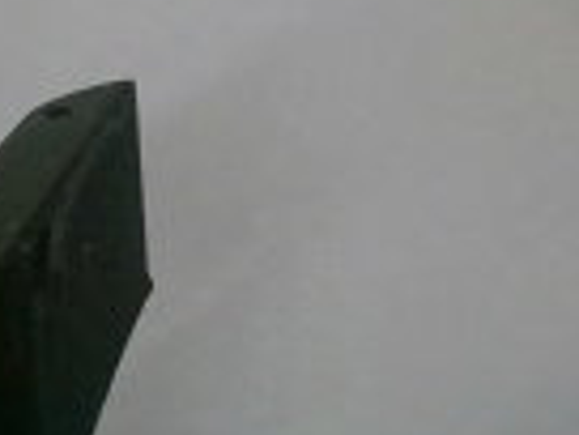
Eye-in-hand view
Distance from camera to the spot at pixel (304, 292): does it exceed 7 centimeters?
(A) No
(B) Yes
(B) Yes
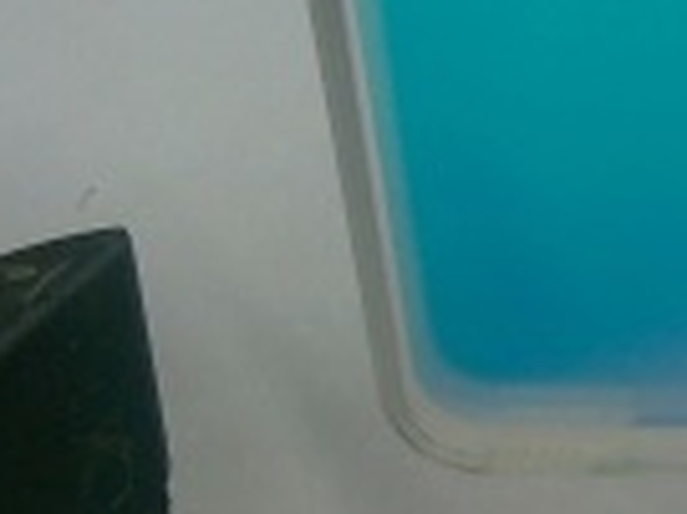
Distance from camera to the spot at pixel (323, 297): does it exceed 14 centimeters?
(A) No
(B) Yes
(B) Yes
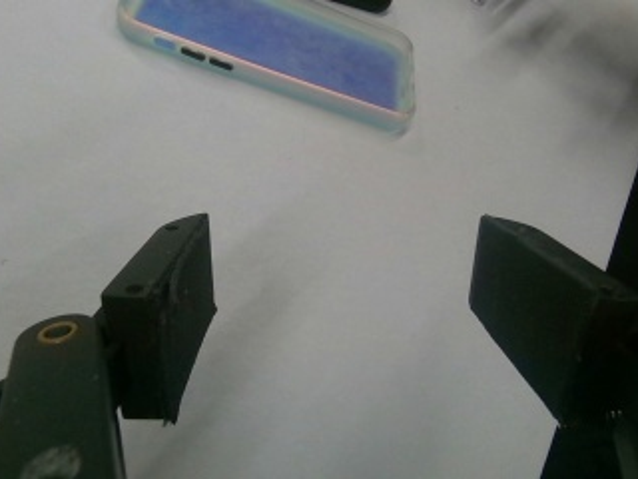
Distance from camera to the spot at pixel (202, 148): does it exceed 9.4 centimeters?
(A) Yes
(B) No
(A) Yes
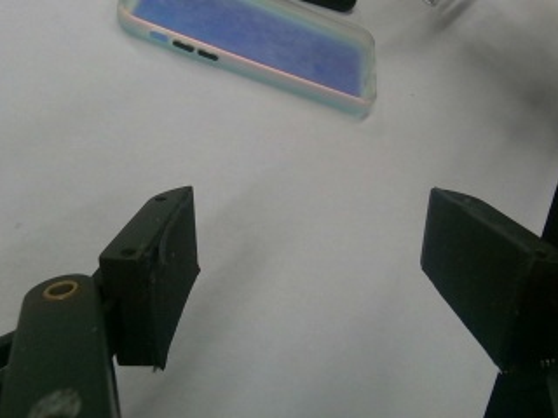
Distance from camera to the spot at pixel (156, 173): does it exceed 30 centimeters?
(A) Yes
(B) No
(B) No
